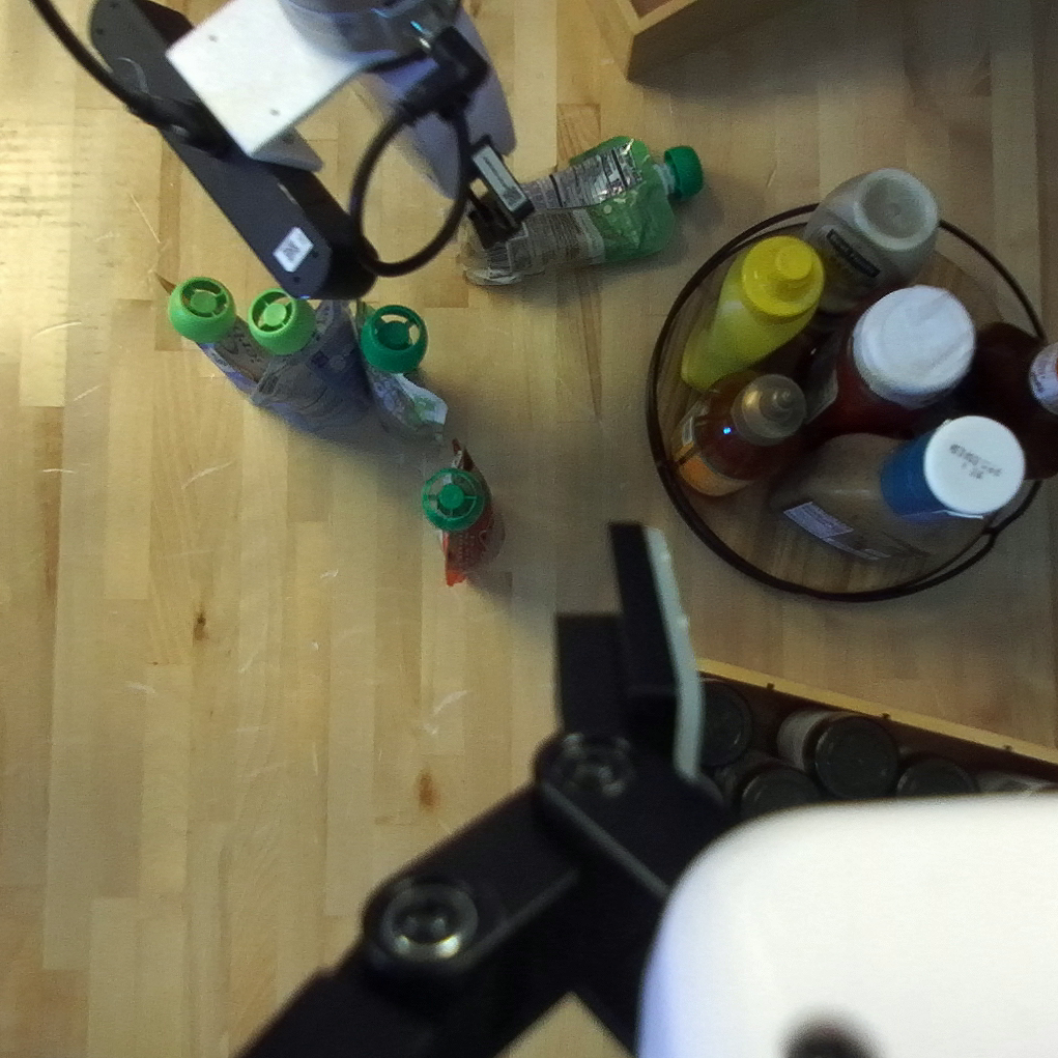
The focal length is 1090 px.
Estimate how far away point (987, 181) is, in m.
0.702
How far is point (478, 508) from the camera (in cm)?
55.0
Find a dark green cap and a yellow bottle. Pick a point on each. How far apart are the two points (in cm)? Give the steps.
Dark green cap: at (392, 332), depth: about 53.3 cm
Yellow bottle: at (771, 285), depth: about 52.3 cm
Gap in the image plane: about 18.5 cm
Depth gap = 53.3 - 52.3 = 1.0 cm
Distance = sqrt(gap in the image plane^2 + depth gap^2) = sqrt(18.5^2 + 1.0^2) = 18.5 cm
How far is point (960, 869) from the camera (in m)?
0.086
